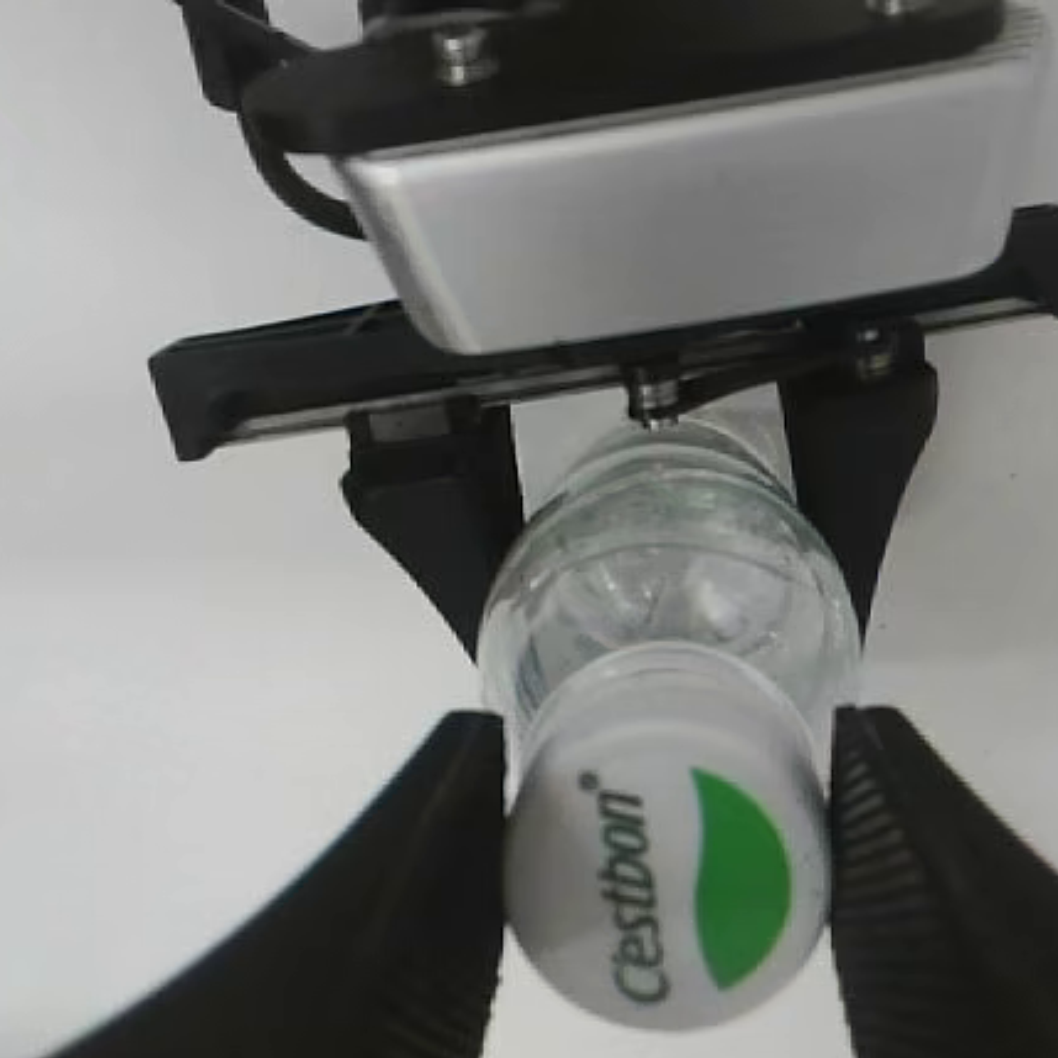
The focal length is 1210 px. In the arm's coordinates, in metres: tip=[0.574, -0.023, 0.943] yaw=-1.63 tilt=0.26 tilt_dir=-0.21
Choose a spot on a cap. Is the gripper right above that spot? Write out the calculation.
Cap: at (672, 874)
Where the gripper would land: (672, 801)
Offset right in the image ≈ 0.000 m
Offset up in the image ≈ -0.003 m
Image right, in the arm's axes = (cos(yaw), sin(yaw)) = (cos(-1.63), sin(-1.63)) = (-0.059, -0.998)
Image up, in the arm's axes = (-sin(yaw), cos(yaw)) = (0.998, -0.059)
Move = offset right · image right + offset up · image up = 0.000 · (-0.059, -0.998) + (-0.003) · (0.998, -0.059) = (-0.003, 0.000) m
Goal = tip + move = (0.574, -0.023) + (-0.003, 0.000) = (0.571, -0.023) m
Distance to move = √((-0.003)² + 0.000²) = 0.003 m
Lined up (within 0.02 m)? 0.003 < 0.02, so yes
